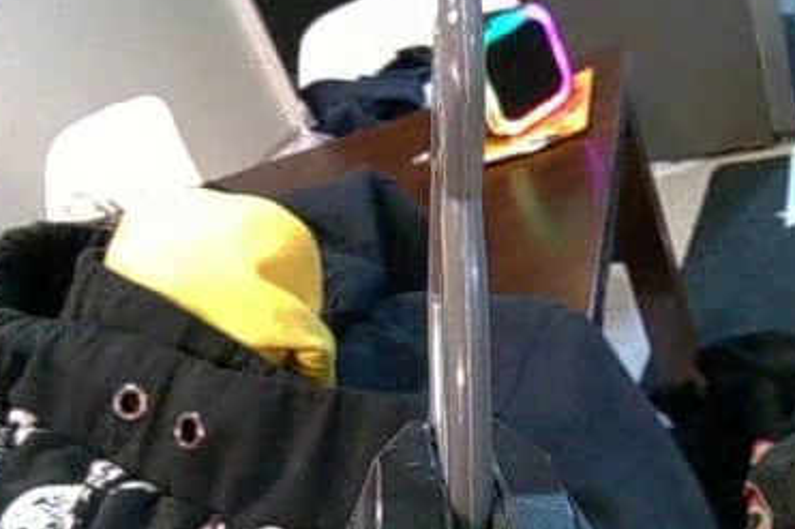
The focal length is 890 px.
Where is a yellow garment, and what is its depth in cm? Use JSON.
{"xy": [234, 258], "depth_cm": 34.8}
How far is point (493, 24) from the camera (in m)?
0.639
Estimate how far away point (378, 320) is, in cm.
43.0
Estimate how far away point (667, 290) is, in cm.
83.8
